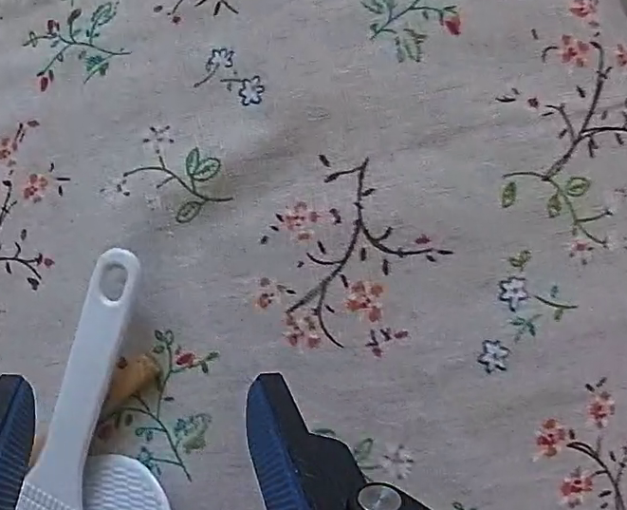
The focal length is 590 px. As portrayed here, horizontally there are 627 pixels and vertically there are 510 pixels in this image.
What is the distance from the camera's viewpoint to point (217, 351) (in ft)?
0.550

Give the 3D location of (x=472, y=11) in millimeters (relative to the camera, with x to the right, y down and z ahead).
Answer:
(54, -74, 169)

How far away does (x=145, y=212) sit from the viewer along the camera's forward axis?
174 mm

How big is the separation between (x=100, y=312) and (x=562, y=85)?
0.159 m

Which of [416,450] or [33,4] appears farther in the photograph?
[33,4]

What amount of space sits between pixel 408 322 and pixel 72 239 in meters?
0.108

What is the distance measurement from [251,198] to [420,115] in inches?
2.24

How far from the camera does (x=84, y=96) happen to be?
180mm

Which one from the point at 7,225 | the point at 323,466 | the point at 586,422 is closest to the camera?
the point at 323,466

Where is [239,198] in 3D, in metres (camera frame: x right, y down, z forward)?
(-0.022, -0.017, 0.173)

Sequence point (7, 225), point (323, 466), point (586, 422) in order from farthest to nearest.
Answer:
point (7, 225), point (586, 422), point (323, 466)

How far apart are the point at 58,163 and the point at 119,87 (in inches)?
1.30

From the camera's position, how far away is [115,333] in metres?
0.163

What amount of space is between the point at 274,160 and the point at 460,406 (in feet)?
0.296

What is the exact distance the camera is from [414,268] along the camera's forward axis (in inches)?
6.54

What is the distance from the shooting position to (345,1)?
0.175 metres

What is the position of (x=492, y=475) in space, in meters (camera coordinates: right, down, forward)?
(0.056, 0.063, 0.157)

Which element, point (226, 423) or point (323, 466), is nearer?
point (323, 466)

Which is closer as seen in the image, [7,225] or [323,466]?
[323,466]

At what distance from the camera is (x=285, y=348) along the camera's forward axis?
16.7 centimetres

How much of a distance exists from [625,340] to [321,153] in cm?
10.9

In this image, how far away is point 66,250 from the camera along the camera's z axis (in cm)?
17.6

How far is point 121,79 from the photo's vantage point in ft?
0.590
